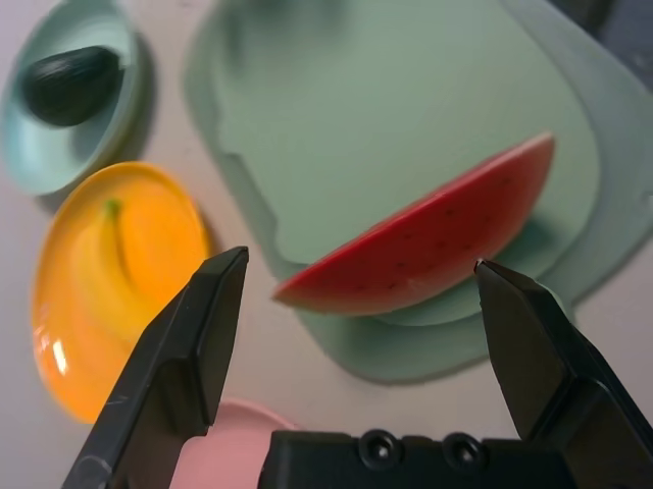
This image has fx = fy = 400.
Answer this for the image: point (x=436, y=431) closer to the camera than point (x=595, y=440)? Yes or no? no
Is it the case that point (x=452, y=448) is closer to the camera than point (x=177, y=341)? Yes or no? yes
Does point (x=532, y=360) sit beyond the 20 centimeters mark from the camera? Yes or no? no
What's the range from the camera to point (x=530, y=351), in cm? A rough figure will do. about 9 centimeters
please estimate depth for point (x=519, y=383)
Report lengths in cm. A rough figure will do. about 10 centimeters
